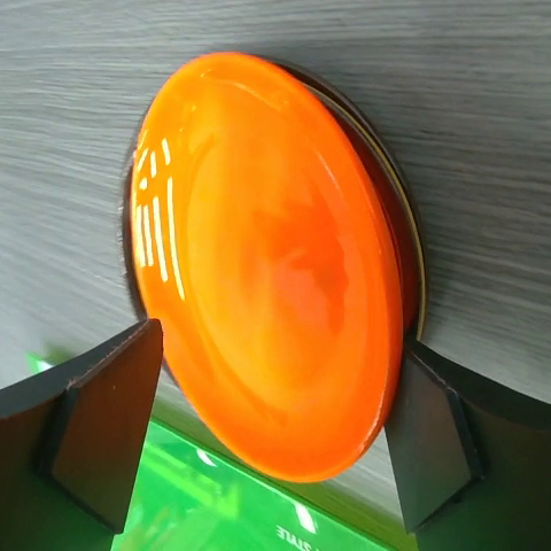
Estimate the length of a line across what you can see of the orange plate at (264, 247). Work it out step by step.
Real size ≈ 14.2 cm
Opposite edges: (187, 65), (347, 466)
Size in the image = √((347 - 187)² + (466 - 65)²) = 432 px
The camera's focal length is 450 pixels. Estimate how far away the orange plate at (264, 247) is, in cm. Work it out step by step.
Distance from the camera = focal length · real size / size in the image = 450 · 14.2 / 432 = 14.8 cm
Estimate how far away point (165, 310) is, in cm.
20.3
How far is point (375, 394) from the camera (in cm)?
12.9
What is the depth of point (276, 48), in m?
0.172
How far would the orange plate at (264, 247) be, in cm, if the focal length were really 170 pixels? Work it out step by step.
Distance from the camera = focal length · real size / size in the image = 170 · 14.2 / 432 = 5.6 cm
